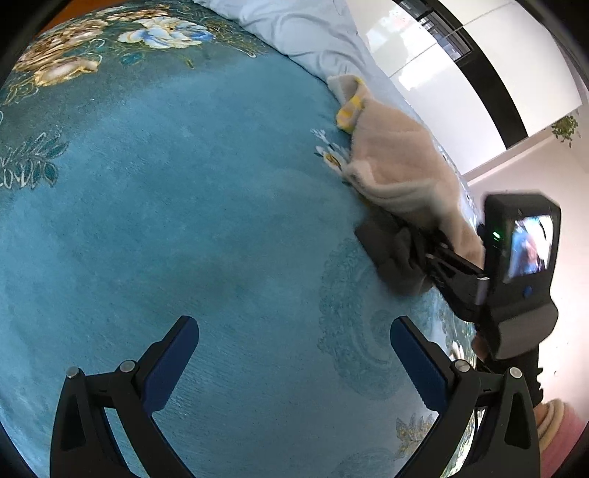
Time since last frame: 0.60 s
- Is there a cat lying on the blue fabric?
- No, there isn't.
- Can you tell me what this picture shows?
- A gripper with two dark blue-padded fingers hovers over a teal floral bedspread, with a bunched beige cloth and another black device held on the right.
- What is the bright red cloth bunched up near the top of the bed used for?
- The bunched cloth is beige, not red.
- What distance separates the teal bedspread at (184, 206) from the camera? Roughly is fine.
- 6 inches
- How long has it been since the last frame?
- It has been 0.60 s since the last frame.
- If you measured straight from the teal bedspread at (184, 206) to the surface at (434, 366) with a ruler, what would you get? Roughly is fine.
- 7 inches
